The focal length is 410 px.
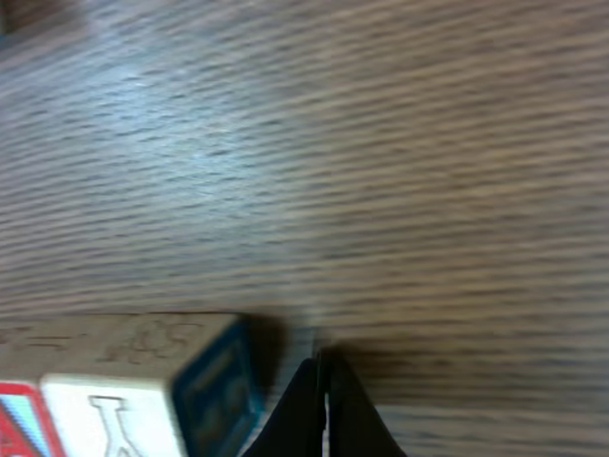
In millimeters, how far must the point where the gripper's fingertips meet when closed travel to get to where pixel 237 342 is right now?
22

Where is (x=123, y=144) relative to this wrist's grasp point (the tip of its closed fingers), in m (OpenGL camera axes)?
(-0.047, 0.054, -0.003)

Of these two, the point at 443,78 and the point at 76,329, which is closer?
the point at 443,78

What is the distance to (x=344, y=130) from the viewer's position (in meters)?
0.080

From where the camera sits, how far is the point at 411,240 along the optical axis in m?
0.081

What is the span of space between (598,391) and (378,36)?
0.080 m

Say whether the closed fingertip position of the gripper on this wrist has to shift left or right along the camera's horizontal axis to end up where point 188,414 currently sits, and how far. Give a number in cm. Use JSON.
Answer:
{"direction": "left", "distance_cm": 2.7}

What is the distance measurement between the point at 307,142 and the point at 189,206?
0.032 m

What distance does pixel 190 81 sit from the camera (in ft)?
0.287

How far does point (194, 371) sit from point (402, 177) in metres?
0.054

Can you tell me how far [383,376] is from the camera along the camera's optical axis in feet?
0.300

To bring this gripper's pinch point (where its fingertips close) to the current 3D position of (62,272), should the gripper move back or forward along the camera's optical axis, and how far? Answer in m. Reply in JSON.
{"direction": "forward", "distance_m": 0.020}

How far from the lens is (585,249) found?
71 millimetres

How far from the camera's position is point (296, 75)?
8.0cm

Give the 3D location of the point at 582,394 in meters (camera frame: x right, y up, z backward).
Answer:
(0.055, -0.033, -0.078)

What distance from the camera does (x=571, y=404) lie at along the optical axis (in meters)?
0.079

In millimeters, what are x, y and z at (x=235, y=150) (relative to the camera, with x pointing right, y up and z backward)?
(-15, 17, -88)

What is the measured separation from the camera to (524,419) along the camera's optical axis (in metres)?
0.083

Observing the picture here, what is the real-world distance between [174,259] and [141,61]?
0.045 meters

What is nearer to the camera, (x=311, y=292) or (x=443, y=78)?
(x=443, y=78)

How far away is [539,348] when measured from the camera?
78 mm

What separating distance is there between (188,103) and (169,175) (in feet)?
0.056

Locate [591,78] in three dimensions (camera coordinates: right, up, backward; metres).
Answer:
(0.047, 0.025, -0.064)

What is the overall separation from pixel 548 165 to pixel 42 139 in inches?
4.48

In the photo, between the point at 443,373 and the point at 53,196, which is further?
the point at 53,196
